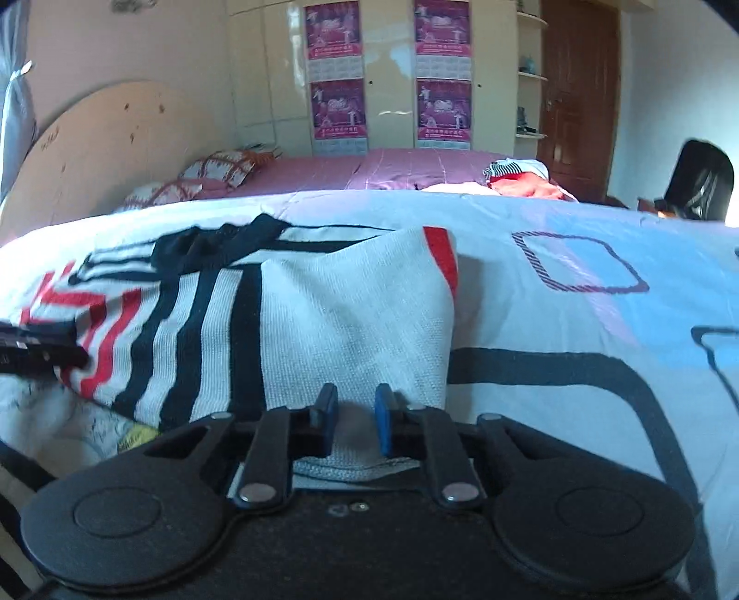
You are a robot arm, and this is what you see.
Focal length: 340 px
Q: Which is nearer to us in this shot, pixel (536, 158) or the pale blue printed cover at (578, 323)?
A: The nearer one is the pale blue printed cover at (578, 323).
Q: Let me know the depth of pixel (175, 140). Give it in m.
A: 1.568m, roughly.
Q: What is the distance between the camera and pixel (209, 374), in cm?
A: I'd estimate 18.3cm.
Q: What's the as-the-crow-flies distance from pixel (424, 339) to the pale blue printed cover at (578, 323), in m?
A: The distance is about 0.124m.
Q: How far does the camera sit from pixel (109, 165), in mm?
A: 1137mm, roughly.
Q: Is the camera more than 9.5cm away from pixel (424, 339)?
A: yes
